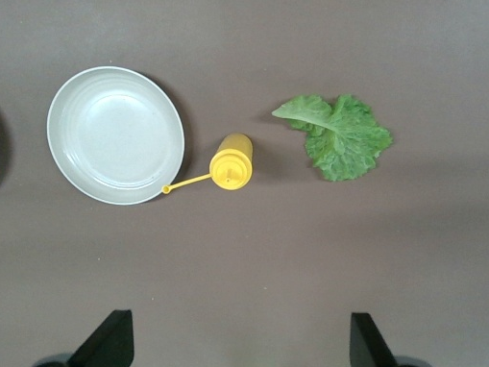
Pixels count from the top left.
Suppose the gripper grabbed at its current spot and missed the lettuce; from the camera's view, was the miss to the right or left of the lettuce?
left

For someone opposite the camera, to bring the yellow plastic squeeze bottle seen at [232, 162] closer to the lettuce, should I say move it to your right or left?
left

